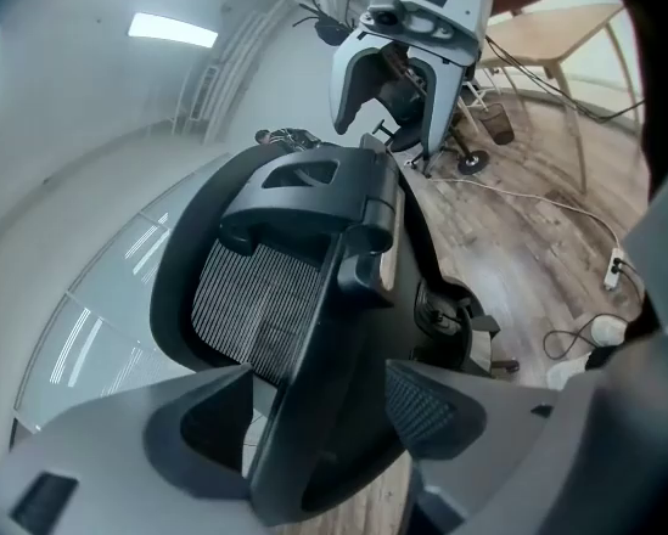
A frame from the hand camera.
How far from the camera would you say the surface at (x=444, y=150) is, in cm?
155.0 cm
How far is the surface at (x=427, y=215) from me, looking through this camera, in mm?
1428 mm
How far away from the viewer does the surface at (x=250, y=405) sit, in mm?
71 mm
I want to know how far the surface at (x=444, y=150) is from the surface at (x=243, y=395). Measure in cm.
225.9 cm
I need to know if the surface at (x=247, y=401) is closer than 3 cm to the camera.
no
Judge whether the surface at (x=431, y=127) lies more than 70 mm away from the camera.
yes
